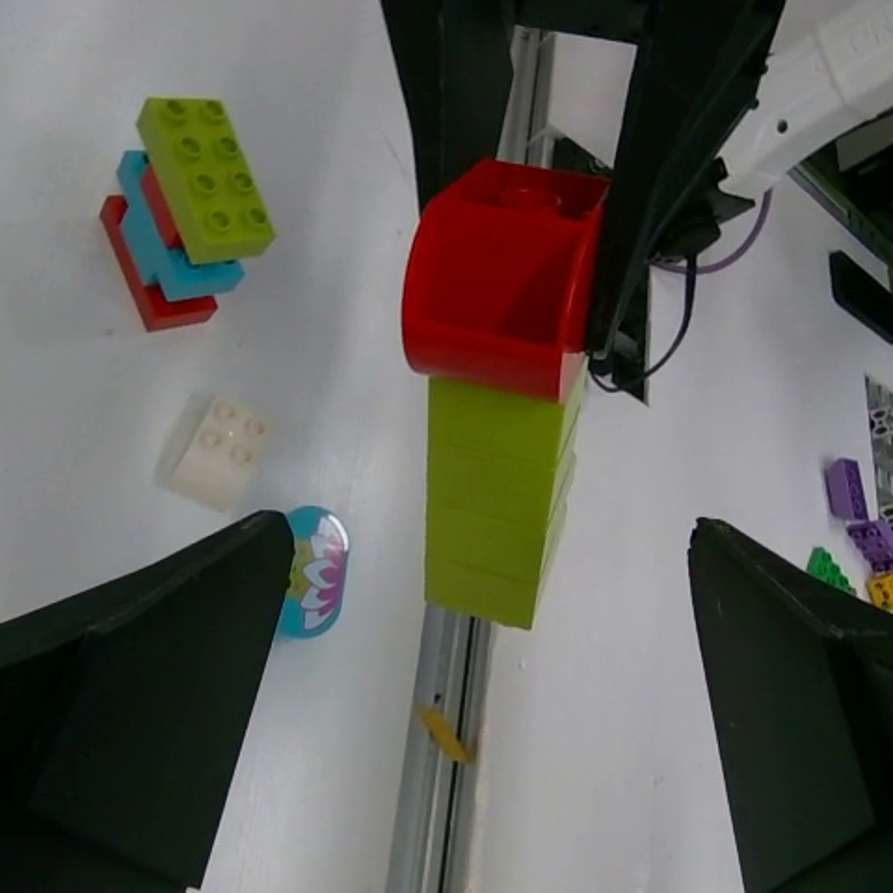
How should I move, left or right, to get my gripper in line with the yellow-green lego at <188, 138>?
Options: right | left

left

From the fingertips, how far forward (along the gripper axis) is the yellow-green lego at <188, 138>?
Options: 19.7 cm | 29.8 cm

19.7 cm

